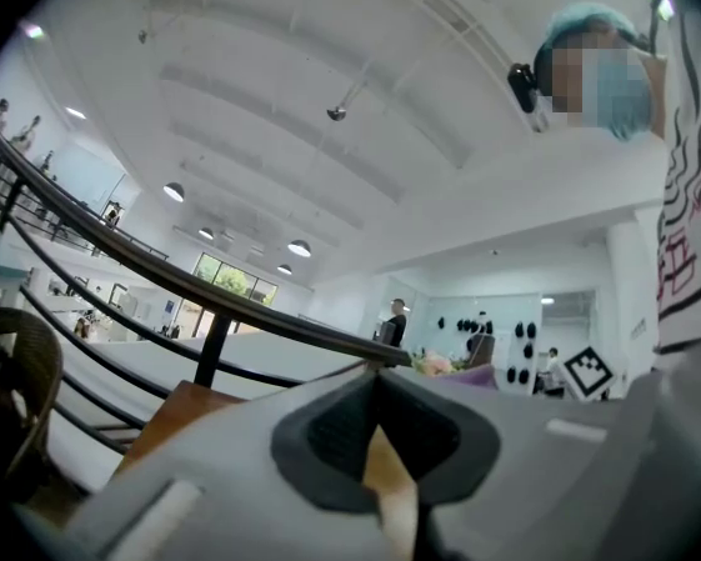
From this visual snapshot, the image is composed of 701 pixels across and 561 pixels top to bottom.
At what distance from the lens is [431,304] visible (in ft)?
16.212

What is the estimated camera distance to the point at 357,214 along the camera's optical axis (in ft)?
15.899

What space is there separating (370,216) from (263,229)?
3.715m

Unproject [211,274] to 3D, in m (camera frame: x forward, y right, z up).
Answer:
(5.863, -4.808, 0.208)

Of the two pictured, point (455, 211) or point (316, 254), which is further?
point (316, 254)

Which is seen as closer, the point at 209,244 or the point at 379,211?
the point at 379,211

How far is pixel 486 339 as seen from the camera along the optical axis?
5.075ft

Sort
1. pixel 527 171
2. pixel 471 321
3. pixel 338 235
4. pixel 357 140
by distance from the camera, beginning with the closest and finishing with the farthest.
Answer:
pixel 527 171 → pixel 357 140 → pixel 471 321 → pixel 338 235

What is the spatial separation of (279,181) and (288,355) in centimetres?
407.2

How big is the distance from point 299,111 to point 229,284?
18.393 ft

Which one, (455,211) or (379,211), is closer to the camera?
(455,211)

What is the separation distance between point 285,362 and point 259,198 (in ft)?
15.917

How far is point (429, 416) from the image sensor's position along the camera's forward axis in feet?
0.201

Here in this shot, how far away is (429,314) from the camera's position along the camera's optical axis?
16.037 feet

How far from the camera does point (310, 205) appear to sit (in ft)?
15.827

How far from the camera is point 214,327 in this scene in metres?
0.639

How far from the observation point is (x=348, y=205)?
4638 mm

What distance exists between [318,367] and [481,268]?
4.167 meters

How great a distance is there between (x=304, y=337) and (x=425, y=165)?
3602 mm

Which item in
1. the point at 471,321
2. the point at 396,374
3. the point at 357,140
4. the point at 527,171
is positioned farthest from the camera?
the point at 471,321

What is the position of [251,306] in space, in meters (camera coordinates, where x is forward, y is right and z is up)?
(0.616, -0.340, -0.090)

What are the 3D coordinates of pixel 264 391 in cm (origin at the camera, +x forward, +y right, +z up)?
(191.4, -100.6, -126.4)

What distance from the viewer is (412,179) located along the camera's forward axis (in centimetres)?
338.4
